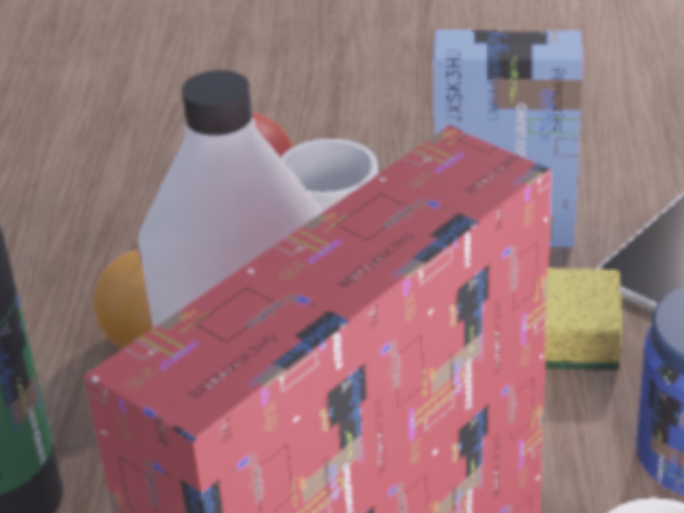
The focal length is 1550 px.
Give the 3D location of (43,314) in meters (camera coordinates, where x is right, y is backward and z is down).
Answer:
(-0.200, -1.072, 0.039)

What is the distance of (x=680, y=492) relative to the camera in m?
0.894

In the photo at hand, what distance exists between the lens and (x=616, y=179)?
45.80 inches

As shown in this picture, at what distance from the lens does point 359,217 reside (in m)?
0.616

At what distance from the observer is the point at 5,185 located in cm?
119.8

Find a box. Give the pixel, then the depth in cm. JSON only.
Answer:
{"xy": [339, 488], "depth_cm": 60.5}

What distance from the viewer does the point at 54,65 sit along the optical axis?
1.339 metres

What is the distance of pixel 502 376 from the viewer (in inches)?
26.57

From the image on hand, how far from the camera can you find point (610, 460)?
3.047 feet

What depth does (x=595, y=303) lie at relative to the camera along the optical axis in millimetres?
995
